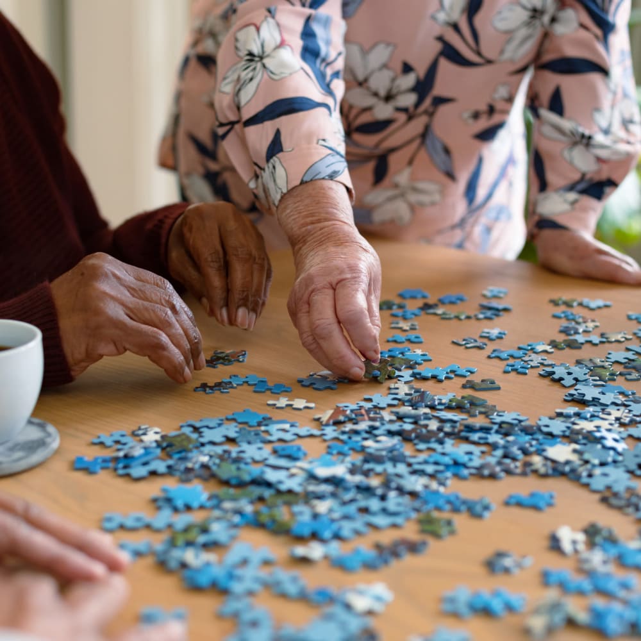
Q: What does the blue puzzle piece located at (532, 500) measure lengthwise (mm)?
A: 26 mm
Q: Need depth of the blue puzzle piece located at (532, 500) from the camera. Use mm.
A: 639 mm
